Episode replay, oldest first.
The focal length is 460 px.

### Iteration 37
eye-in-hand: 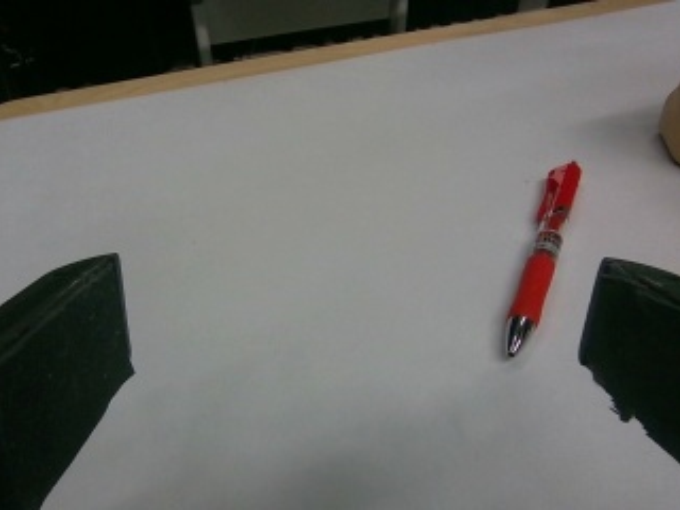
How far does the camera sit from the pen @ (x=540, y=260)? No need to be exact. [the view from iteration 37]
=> 20 cm
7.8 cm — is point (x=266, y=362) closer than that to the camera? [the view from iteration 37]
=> no

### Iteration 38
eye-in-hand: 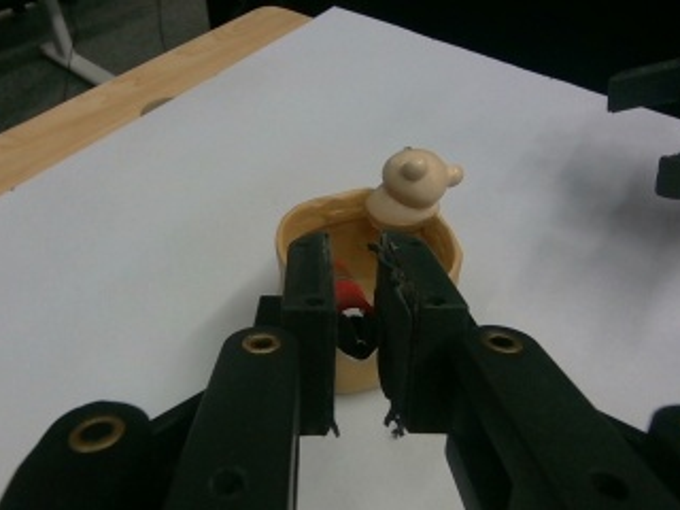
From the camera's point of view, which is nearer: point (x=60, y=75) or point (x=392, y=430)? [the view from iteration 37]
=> point (x=392, y=430)
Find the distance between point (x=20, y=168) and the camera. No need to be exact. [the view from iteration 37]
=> 28 cm

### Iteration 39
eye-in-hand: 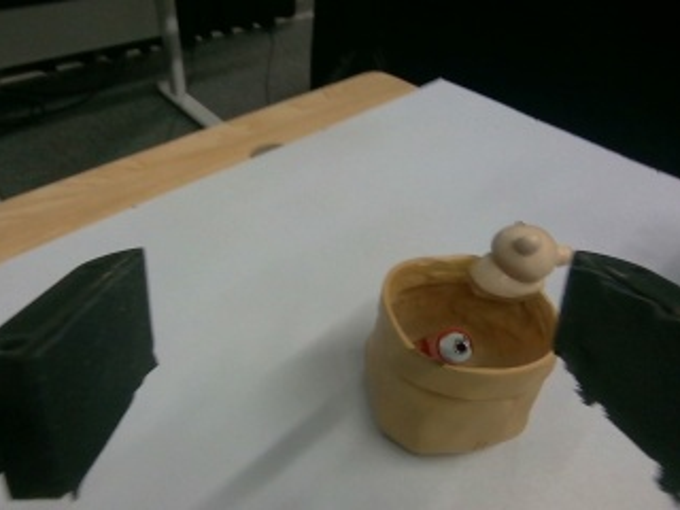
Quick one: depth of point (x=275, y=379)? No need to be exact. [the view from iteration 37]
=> 17 cm
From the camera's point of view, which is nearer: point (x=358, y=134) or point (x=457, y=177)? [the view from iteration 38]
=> point (x=457, y=177)

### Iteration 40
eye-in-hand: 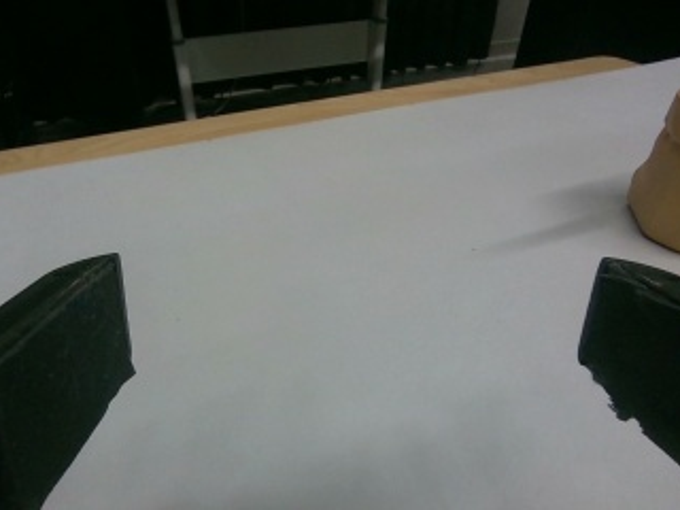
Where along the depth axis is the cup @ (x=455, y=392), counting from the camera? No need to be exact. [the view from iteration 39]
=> 19 cm
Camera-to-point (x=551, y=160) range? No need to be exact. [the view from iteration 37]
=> 29 cm
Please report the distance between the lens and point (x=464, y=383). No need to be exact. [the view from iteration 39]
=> 18 cm
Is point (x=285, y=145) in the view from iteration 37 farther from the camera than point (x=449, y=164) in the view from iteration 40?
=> no
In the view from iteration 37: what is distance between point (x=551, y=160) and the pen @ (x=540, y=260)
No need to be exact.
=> 11 cm
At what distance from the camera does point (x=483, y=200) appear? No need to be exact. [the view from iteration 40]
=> 32 cm
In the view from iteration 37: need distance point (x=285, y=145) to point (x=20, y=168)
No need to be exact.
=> 17 cm
